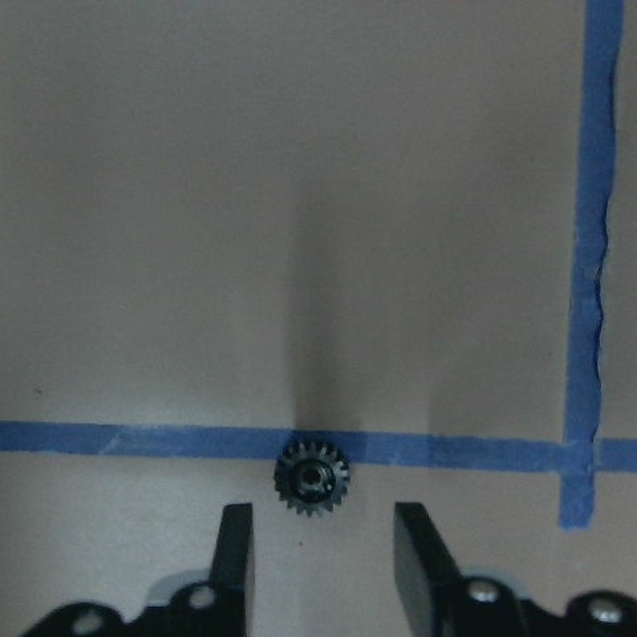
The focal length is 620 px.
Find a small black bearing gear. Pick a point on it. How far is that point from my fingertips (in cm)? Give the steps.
Where the fingertips would meet: at (322, 540), depth ≈ 16.0 cm
Small black bearing gear: at (311, 470), depth ≈ 18.4 cm
Forward = object depth - fingertip depth = 18.4 - 16.0 = 2.4 cm
Right of the fingertips ≈ -0.2 cm
Down from the fingertips ≈ -1.2 cm
Straight-line distance = √(forward² + right² + down²) = √(2.4² + (-0.2)² + (-1.2)²) = 2.7 cm
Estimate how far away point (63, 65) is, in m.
0.18
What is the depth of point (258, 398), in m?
0.19
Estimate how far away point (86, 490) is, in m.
0.20
